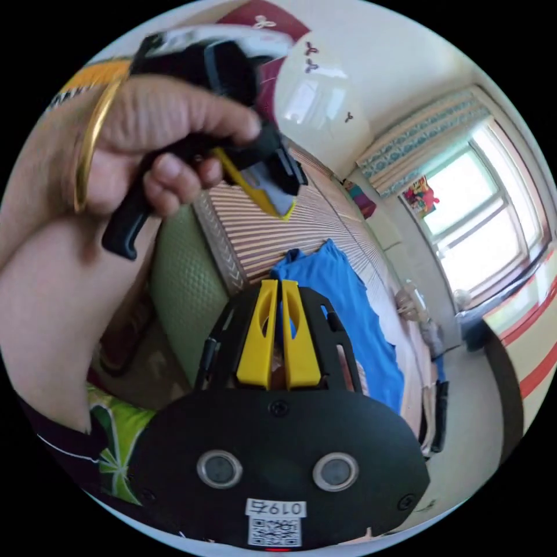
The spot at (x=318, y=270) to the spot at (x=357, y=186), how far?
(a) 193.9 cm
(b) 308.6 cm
a
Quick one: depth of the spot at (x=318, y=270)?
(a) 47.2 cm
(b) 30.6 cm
b
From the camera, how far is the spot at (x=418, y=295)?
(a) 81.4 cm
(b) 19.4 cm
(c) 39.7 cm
a
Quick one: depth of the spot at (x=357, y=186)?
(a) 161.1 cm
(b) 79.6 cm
a
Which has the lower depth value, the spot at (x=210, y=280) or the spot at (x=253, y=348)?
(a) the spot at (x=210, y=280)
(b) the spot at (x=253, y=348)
b
